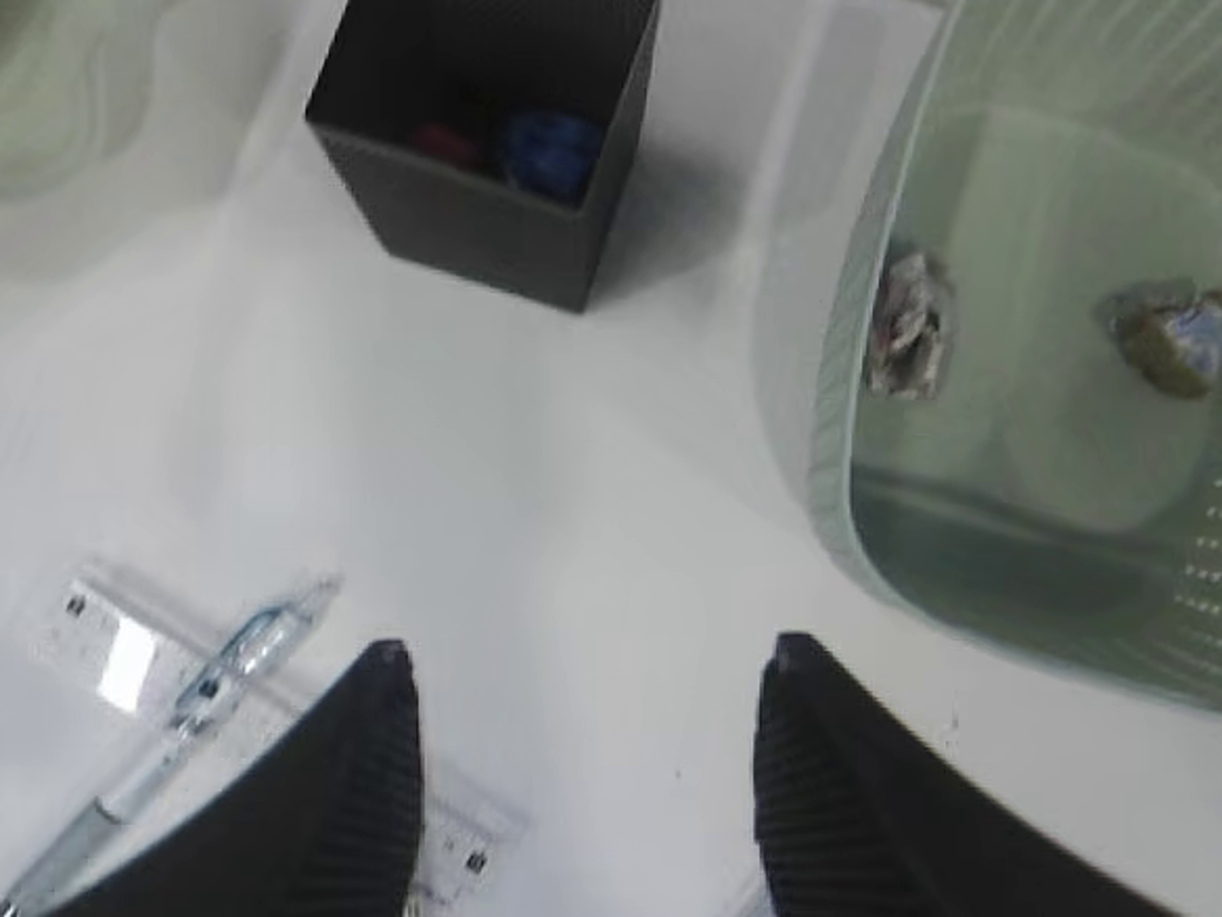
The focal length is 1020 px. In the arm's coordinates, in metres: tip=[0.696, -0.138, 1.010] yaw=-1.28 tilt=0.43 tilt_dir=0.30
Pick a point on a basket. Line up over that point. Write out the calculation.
Basket: pixel (823, 465)
Where the gripper would land: (574, 530)
Offset right in the picture ≈ 0.068 m
Offset up in the picture ≈ 0.022 m
Picture right, in the arm's axes = (cos(yaw), sin(yaw)) = (cos(-1.28), sin(-1.28)) = (0.287, -0.958)
Picture up, in the arm's axes = (-sin(yaw), cos(yaw)) = (0.958, 0.287)
Move = offset right · picture right + offset up · picture up = 0.068 · (0.287, -0.958) + 0.022 · (0.958, 0.287) = (0.041, -0.059) m
Goal = tip + move = (0.696, -0.138) + (0.041, -0.059) = (0.737, -0.197) m
Distance to move = √(0.041² + (-0.059)²) = 0.072 m
Lined up before the move (within 0.02 m)? 0.072 ≥ 0.02, so no
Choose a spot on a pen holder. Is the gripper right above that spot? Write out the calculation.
Pen holder: pixel (467, 195)
Where the gripper would land: (574, 530)
Offset right in the picture ≈ -0.027 m
Offset up in the picture ≈ 0.092 m
Picture right, in the arm's axes = (cos(yaw), sin(yaw)) = (cos(-1.28), sin(-1.28)) = (0.287, -0.958)
Picture up, in the arm's axes = (-sin(yaw), cos(yaw)) = (0.958, 0.287)
Move = offset right · picture right + offset up · picture up = -0.027 · (0.287, -0.958) + 0.092 · (0.958, 0.287) = (0.080, 0.052) m
Goal = tip + move = (0.696, -0.138) + (0.080, 0.052) = (0.776, -0.086) m
Distance to move = √(0.080² + 0.052²) = 0.095 m
Lined up (within 0.02 m)? 0.095 ≥ 0.02, so no
